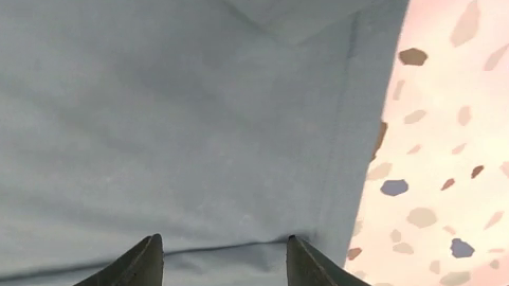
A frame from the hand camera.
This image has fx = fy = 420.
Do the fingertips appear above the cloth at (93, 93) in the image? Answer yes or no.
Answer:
No.
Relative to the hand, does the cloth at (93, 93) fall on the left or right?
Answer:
Left.
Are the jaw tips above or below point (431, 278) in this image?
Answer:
Above.
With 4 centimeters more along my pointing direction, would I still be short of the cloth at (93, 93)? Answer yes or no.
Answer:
Yes.
